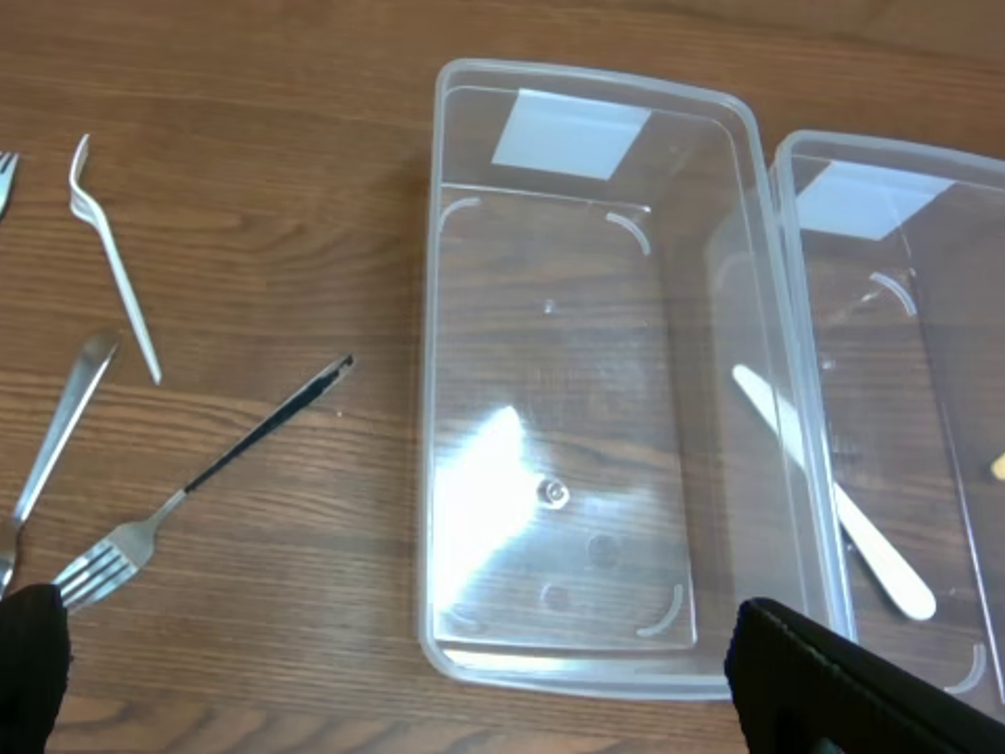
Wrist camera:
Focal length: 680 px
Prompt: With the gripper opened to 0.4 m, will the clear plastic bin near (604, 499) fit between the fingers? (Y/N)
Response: Y

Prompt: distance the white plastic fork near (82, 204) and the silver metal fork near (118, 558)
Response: The actual distance between the white plastic fork near (82, 204) and the silver metal fork near (118, 558) is close to 0.217 m.

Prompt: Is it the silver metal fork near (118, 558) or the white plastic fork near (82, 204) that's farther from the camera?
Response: From the camera's viewpoint, the farther of the silver metal fork near (118, 558) and the white plastic fork near (82, 204) is the white plastic fork.

